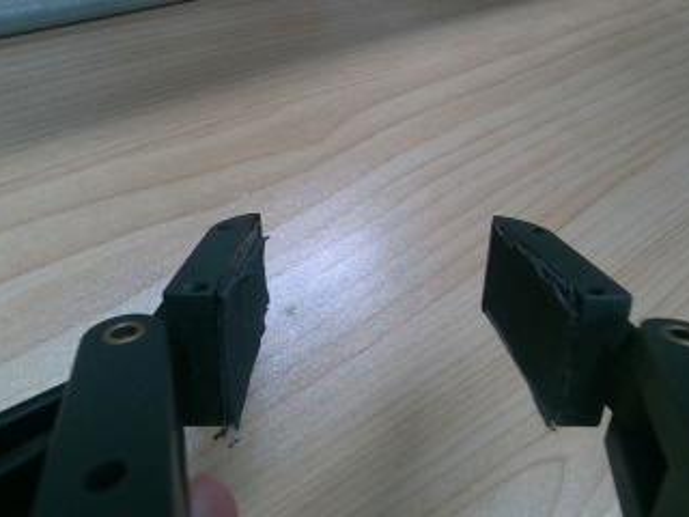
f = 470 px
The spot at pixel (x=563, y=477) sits 5.0 inches from the camera.
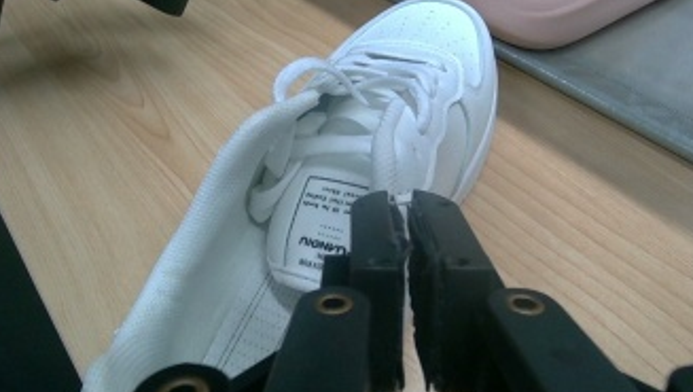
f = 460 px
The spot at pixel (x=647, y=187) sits 9.4 inches from the camera.
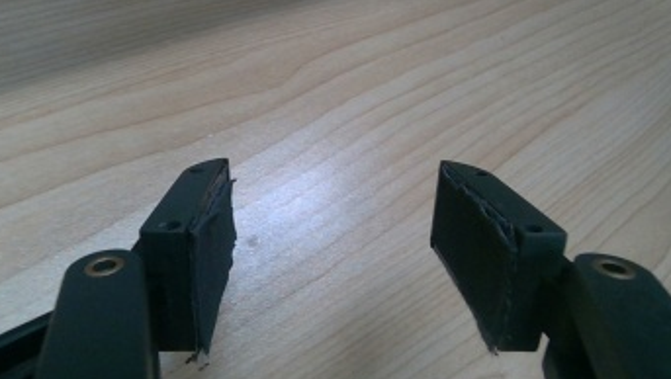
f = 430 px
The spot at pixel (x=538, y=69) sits 8.3 inches from the camera.
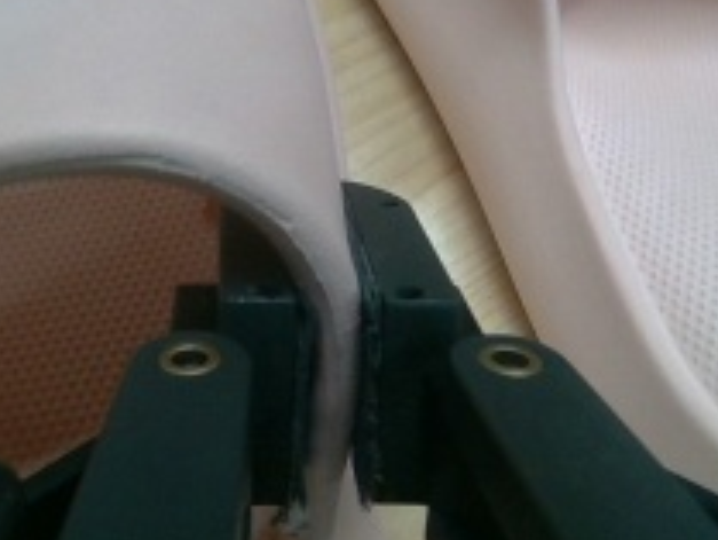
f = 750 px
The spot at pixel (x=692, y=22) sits 7.5 inches from the camera.
